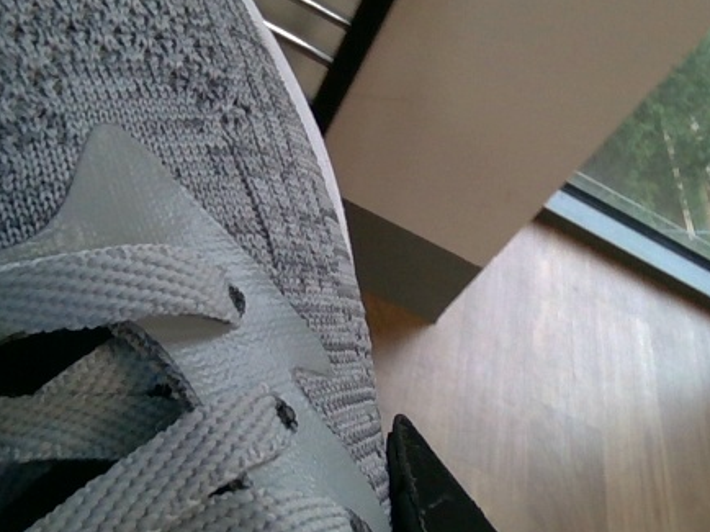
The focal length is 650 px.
front-most of the spot at pixel (90,64), the spot at pixel (527,269):
The spot at pixel (90,64)
the spot at pixel (532,360) vs the spot at pixel (439,501) nearer:
The spot at pixel (439,501)
real distance the spot at pixel (102,439) to the spot at pixel (90,64):
47 mm
